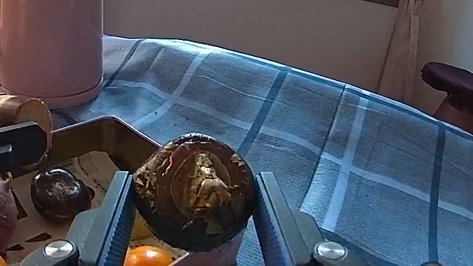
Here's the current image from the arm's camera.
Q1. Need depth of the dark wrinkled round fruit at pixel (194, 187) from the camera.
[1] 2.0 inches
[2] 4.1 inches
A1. [2] 4.1 inches

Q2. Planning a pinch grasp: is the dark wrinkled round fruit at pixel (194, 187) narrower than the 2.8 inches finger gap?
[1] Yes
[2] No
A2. [1] Yes

